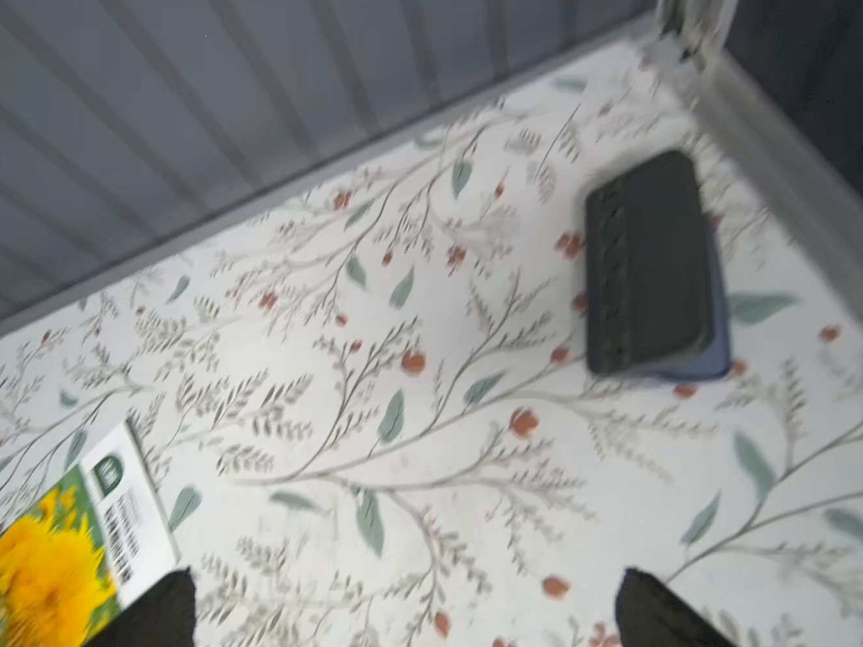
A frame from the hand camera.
Q: What's the fingertip-to-target distance if the target is the sunflower packet @ (83, 552), in centimetres? Round it.
A: 30
